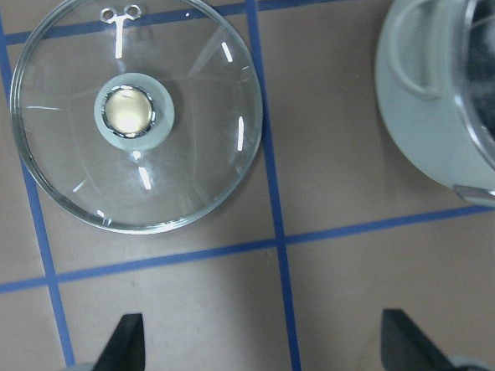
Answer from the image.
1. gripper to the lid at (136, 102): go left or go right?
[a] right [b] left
b
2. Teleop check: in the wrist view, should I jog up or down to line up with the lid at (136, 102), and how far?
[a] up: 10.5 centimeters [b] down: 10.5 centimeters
a
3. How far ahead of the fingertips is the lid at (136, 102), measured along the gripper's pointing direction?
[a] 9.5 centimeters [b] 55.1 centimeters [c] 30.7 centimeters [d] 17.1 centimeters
d
